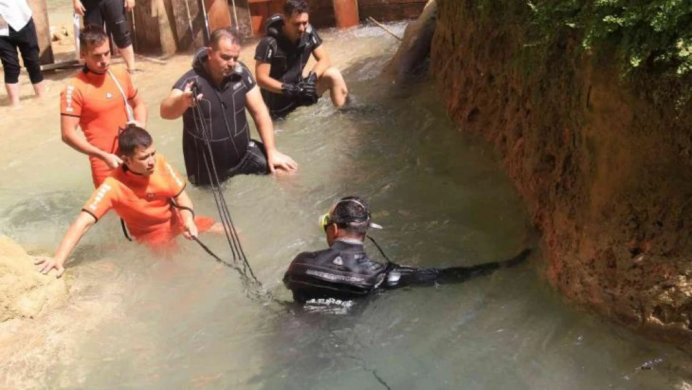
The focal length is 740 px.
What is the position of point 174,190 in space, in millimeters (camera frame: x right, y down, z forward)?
(-1238, -32, 5387)

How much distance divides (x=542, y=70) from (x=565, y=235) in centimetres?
104

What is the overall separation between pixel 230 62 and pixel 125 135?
4.38ft

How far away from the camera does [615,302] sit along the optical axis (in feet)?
13.4

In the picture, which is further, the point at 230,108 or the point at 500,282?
the point at 230,108

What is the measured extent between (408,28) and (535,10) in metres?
4.85

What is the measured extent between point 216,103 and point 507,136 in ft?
8.00

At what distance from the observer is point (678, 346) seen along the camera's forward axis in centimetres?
390

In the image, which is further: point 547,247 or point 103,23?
point 103,23

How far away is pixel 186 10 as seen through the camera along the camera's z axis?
11.2m

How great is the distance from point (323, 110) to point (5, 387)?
190 inches

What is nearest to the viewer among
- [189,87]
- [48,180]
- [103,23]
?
[189,87]

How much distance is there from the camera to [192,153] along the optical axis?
256 inches

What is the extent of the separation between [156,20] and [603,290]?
29.2ft

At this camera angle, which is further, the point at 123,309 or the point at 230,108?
the point at 230,108

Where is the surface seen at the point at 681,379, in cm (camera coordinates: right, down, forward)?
(169, 92, 374)

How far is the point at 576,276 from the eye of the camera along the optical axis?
4281mm

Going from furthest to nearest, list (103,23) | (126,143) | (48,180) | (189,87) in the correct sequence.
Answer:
(103,23)
(48,180)
(189,87)
(126,143)

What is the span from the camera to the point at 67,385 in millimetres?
4305

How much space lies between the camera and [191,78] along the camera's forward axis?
6.12 metres

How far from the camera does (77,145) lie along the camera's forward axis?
5.55m

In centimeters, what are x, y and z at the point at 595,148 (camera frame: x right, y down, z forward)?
(138, -25, 411)

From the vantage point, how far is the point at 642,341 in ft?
13.1
